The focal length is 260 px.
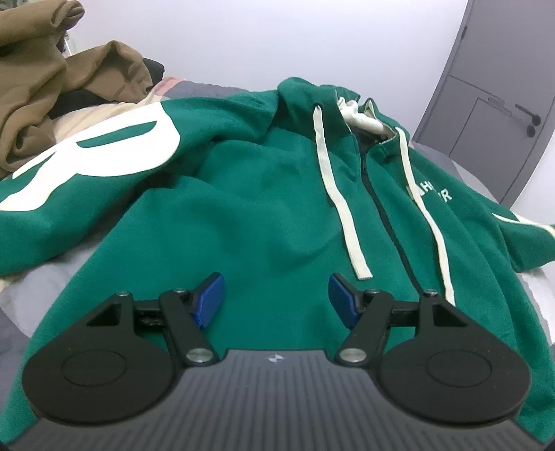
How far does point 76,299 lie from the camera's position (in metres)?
0.11

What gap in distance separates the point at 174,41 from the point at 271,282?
4.990 feet

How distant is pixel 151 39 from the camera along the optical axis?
3.498ft

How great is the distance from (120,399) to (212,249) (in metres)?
0.15

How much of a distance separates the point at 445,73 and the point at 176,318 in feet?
6.59

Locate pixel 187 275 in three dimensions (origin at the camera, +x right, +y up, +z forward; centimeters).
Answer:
(-6.3, -3.6, 17.1)

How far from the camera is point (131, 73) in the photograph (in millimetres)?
386

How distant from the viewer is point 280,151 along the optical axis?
0.30 m

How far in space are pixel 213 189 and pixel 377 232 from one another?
0.18m

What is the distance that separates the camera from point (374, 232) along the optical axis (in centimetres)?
28.0

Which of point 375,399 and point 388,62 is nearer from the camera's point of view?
point 375,399

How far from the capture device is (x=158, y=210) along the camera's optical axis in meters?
0.19

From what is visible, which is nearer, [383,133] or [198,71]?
[383,133]

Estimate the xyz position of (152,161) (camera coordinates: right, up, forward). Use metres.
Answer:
(-0.103, 0.051, 0.192)

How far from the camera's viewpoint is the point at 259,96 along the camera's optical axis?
37.3cm

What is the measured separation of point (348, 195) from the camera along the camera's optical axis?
317mm

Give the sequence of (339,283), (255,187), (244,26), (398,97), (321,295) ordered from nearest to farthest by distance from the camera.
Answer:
(339,283) → (321,295) → (255,187) → (244,26) → (398,97)

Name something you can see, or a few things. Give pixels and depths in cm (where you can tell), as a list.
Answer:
- large green zip hoodie (264,194): 25.8 cm
- grey door (500,104)
